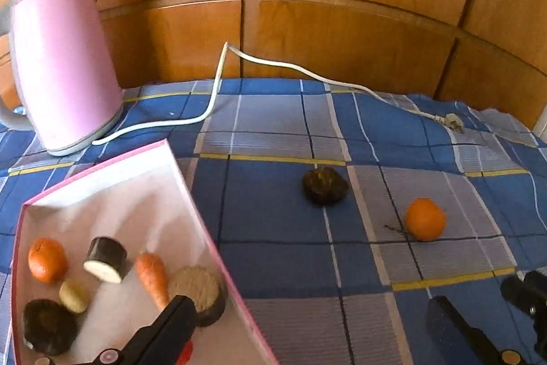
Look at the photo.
[request] will need to grip the dark brown fruit located at (x=325, y=185), how wide is it
A: 59 mm
B: 30 mm
C: 42 mm
[reply] C
[request] what is distance between the aubergine slice located at (x=106, y=259) and the carrot located at (x=153, y=278)
A: 41 mm
B: 27 mm
[reply] A
[request] what depth is the aubergine slice located at (x=106, y=259) at
A: 341 mm
B: 74 mm
C: 35 mm
D: 159 mm
[reply] D
